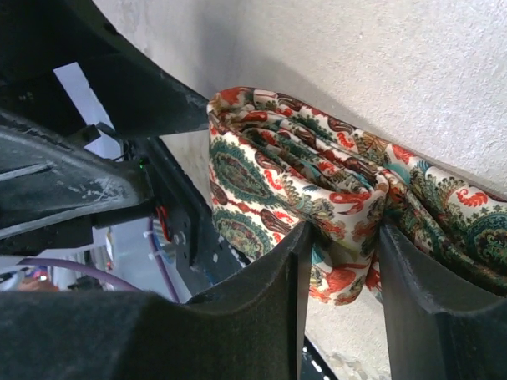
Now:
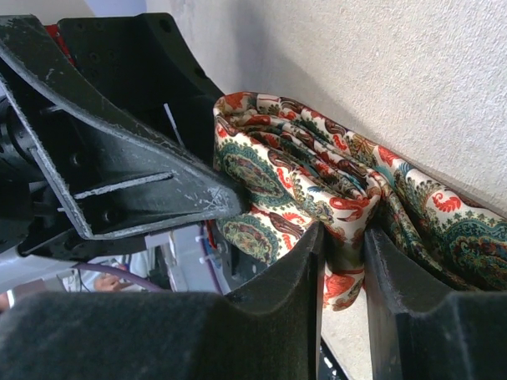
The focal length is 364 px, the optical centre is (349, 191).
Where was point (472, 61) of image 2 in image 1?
[450, 42]
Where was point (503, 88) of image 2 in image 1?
[477, 65]
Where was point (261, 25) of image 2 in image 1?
[235, 9]
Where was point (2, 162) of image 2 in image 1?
out of view
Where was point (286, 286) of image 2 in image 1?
on the gripper
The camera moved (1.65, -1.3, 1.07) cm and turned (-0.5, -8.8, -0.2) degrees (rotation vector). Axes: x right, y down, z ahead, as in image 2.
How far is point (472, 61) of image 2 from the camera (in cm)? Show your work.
Same point in image 1: (450, 42)
Lens distortion: small
Without the rotation = (450, 42) rotated by (0.5, 8.8, 0.2) degrees = (515, 30)
Disparity in x = 515 − 472 = 43 px
Pixels from centre = 515 − 349 = 166 px
Depth = (focal length × move right − pixels from centre × move ahead) ÷ disparity = (364 × 1.65 − 166 × 1.07) ÷ 43 = (600.6 − 177.62) ÷ 43 = 422.98 ÷ 43 = 9.8 cm
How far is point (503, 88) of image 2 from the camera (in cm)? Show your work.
Same point in image 1: (477, 65)
Lens distortion: small
Without the rotation = (477, 65) rotated by (0.5, 8.8, 0.2) degrees = (545, 53)
Disparity in x = 545 − 503 = 42 px
Pixels from centre = 545 − 349 = 196 px
Depth = (focal length × move right − pixels from centre × move ahead) ÷ disparity = (364 × 1.65 − 196 × 1.07) ÷ 42 = (600.6 − 209.72) ÷ 42 = 390.88 ÷ 42 = 9.3 cm
